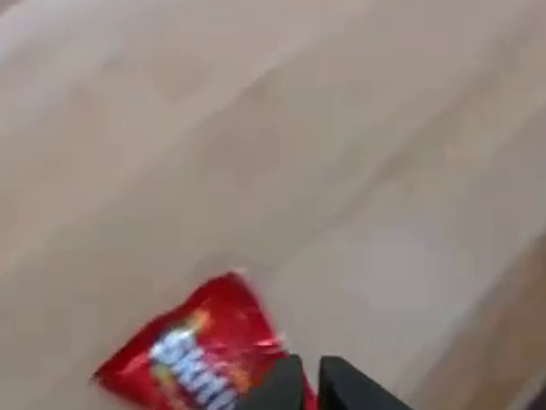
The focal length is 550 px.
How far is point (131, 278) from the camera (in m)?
0.220
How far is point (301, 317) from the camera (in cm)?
22.7
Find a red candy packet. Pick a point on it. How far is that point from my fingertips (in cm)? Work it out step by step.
Where the fingertips would meet: pixel (316, 385), depth ≈ 11.0 cm
Red candy packet: pixel (199, 354), depth ≈ 20.9 cm
Ahead = object depth - fingertip depth = 20.9 - 11.0 = 9.9 cm
Right of the fingertips ≈ -3.5 cm
Down from the fingertips ≈ 0.6 cm
Total distance = √(ahead² + right² + down²) = √(9.9² + (-3.5)² + 0.6²) = 10.5 cm
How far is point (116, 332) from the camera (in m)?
0.216
